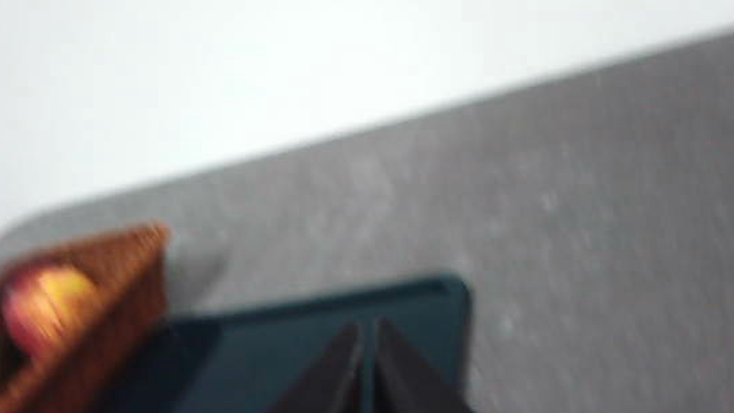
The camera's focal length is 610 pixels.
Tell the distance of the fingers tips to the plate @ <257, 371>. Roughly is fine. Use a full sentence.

The straight-line distance between the gripper tips and the plate @ <257, 371> is 12 in.

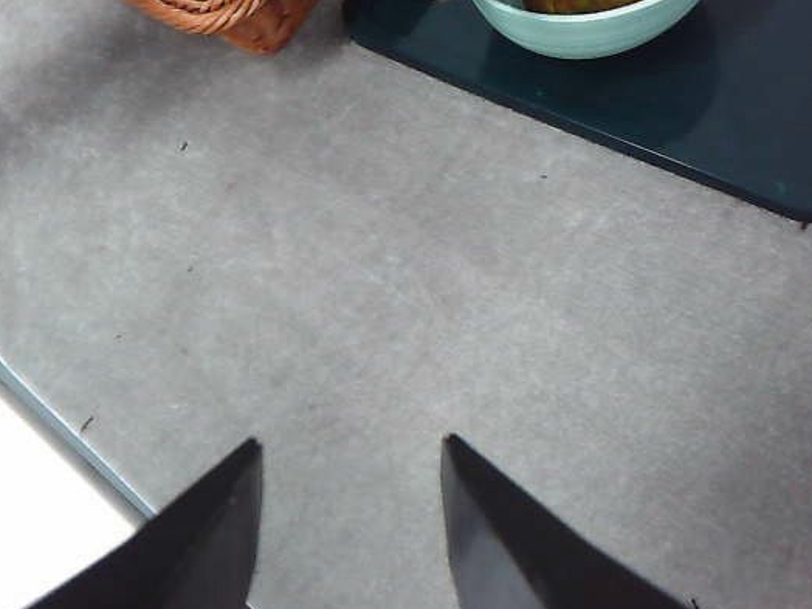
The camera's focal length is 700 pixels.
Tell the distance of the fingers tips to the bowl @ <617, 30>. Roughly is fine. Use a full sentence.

The straight-line distance between the gripper tips and the bowl @ <617, 30> is 9 in.

